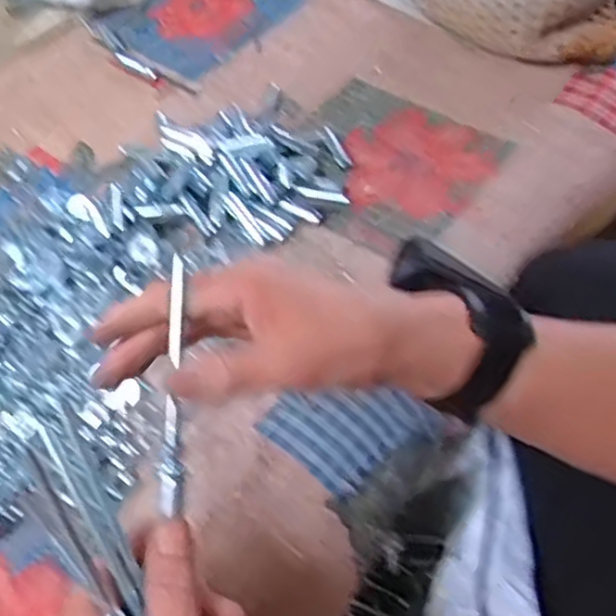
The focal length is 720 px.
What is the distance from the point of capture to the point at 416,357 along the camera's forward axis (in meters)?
0.346

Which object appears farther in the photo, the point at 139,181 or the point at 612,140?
the point at 612,140

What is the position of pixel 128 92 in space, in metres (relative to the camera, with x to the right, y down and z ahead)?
(-0.158, -0.191, 0.598)

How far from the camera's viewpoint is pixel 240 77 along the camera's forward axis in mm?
613

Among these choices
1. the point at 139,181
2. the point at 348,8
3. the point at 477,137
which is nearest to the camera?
the point at 139,181

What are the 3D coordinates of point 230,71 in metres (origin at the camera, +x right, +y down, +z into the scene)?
(-0.070, -0.212, 0.616)

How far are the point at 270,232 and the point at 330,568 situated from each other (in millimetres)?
220

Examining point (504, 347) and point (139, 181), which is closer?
point (504, 347)

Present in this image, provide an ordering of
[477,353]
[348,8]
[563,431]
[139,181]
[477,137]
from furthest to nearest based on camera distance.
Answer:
[348,8] → [477,137] → [139,181] → [563,431] → [477,353]

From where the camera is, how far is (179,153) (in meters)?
0.534

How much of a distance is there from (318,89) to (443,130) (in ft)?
0.385

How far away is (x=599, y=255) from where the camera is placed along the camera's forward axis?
505mm

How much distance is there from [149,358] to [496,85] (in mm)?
426

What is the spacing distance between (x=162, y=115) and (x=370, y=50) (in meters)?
0.209

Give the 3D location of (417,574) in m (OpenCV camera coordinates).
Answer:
(0.088, 0.221, 0.668)

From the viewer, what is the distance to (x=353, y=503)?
42.6cm

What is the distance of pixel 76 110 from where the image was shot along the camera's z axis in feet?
1.913

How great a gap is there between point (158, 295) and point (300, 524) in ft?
0.491

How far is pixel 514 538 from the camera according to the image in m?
0.517

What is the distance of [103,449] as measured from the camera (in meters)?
0.412

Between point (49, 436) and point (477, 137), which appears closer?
point (49, 436)

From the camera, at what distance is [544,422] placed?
15.39 inches

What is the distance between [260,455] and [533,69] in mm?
431
